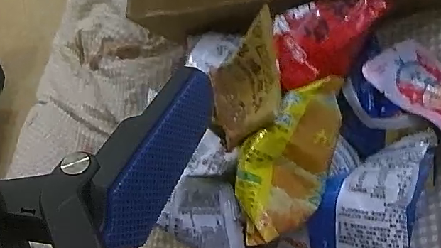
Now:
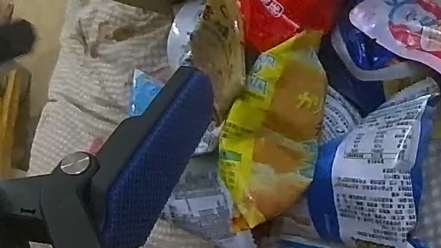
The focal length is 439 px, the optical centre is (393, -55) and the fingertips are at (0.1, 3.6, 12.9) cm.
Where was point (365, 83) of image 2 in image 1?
[370, 130]
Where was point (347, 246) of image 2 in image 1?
out of view
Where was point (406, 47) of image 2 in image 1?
[410, 102]
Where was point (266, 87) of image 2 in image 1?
[291, 122]
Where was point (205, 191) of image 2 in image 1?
[207, 210]
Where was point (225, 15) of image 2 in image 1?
[260, 55]
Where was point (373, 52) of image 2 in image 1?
[381, 104]
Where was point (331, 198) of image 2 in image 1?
[333, 225]
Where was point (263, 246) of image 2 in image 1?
out of view
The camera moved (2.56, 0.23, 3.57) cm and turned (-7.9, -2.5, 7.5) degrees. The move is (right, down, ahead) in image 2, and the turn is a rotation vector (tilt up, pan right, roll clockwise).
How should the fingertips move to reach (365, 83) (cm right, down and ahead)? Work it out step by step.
Same point in image 1: (370, 130)
Lens distortion: noticeable, but triangulation still works here
With the camera's turn undone = (370, 130) rotated by (7.9, 2.5, -7.5) degrees = (409, 62)
Shift in x = 409 − 365 = 44 px
Pixels from centre = 409 − 393 = 16 px
Depth = (focal length × move right − pixels from centre × move ahead) / shift = (439 × 2.56 − 16 × 3.57) / 44 = (1123.84 − 57.12) / 44 = 1066.72 / 44 = 24.2 cm
Right of the camera ≈ -1.6 cm
Down from the camera ≈ 7.8 cm
From the fingertips = (right, down, depth) − fingertips = (-1.6, 7.8, 24.2) − (0.1, 3.6, 12.9) = (-1.7, 4.2, 11.3) cm
Between the fingers? no
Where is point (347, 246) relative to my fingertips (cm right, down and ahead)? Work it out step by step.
Same point in image 1: out of view, so can't triangulate
Depth ≈ 19.0 cm
Right of the camera ≈ -2.4 cm
Down from the camera ≈ 15.8 cm
From the fingertips = (right, down, depth) − fingertips = (-2.4, 15.8, 19.0) − (0.1, 3.6, 12.9) = (-2.5, 12.2, 6.1) cm
Between the fingers? no
